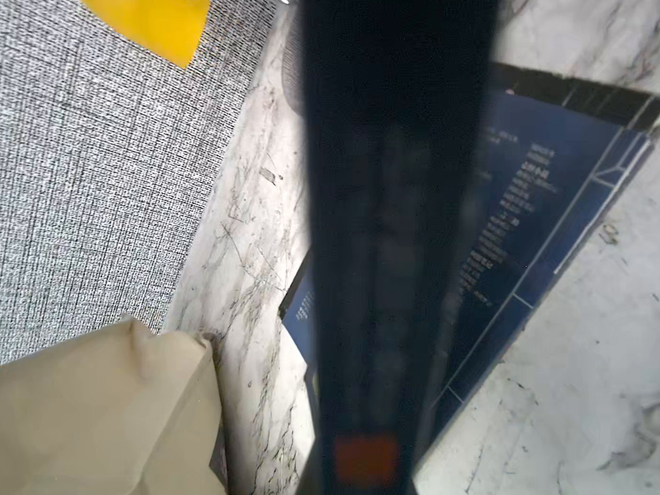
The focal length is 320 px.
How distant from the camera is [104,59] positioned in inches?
16.86

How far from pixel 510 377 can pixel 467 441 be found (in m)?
0.039

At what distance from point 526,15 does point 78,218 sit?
1.947 ft

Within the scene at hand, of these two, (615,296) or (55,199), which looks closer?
(615,296)

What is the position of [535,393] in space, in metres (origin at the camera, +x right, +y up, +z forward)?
(0.091, -0.060, 0.132)

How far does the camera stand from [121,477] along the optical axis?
8.59 inches

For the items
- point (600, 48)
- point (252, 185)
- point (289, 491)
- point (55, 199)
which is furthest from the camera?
point (55, 199)

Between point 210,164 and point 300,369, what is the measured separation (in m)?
0.384

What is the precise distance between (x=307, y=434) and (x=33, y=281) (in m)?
0.527

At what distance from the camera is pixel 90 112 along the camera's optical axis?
450 millimetres

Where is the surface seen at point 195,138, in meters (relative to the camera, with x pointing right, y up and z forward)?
(-0.202, 0.155, 0.509)

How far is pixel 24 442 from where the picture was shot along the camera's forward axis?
9.10 inches

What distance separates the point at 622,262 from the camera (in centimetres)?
11.6

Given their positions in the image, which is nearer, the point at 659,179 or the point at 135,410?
the point at 659,179

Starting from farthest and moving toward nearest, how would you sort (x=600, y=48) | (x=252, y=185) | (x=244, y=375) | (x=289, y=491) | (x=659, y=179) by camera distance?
1. (x=252, y=185)
2. (x=244, y=375)
3. (x=289, y=491)
4. (x=600, y=48)
5. (x=659, y=179)

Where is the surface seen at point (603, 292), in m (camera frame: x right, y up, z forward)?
(0.110, -0.017, 0.119)

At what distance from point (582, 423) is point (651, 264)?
63 millimetres

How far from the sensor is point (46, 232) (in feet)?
1.652

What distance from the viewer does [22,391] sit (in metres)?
0.261

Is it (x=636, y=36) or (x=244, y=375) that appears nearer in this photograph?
(x=636, y=36)

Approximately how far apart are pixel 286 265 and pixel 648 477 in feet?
0.875

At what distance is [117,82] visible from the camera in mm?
444

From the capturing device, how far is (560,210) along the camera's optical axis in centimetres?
12.6
